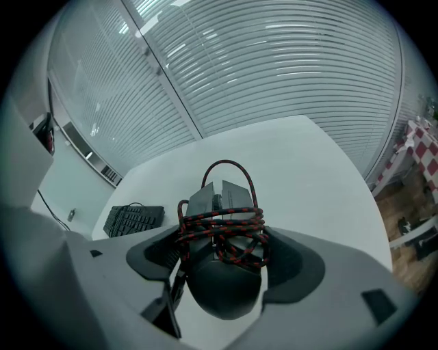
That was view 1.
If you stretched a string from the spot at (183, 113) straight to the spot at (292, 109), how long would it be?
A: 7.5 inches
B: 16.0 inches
B
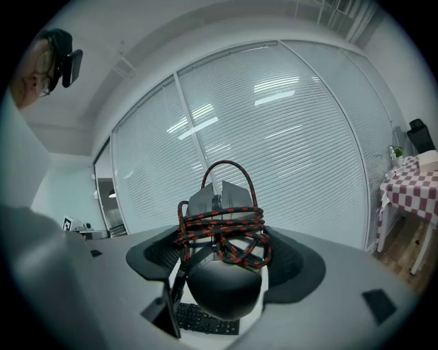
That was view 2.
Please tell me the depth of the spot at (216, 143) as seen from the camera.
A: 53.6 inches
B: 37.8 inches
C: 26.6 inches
C
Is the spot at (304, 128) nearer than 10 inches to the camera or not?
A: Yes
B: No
B
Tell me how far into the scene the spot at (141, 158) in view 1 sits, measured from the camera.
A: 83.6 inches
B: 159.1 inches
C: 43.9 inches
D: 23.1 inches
D
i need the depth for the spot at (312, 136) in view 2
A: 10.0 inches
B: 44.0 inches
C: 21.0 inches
C
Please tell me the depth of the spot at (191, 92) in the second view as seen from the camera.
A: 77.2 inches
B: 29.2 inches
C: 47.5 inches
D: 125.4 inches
B
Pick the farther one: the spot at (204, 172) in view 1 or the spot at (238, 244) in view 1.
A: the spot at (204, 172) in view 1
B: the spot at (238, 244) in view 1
A
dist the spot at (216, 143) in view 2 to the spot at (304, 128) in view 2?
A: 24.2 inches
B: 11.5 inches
A
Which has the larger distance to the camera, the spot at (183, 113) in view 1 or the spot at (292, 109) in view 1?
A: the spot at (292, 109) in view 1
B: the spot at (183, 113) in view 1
B
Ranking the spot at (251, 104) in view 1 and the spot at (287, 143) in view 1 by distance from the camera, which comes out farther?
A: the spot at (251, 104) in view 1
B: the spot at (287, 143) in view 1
A
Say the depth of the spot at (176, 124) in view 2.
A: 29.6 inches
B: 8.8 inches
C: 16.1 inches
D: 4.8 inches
A
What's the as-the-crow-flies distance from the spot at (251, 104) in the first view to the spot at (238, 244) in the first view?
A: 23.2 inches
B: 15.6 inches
B
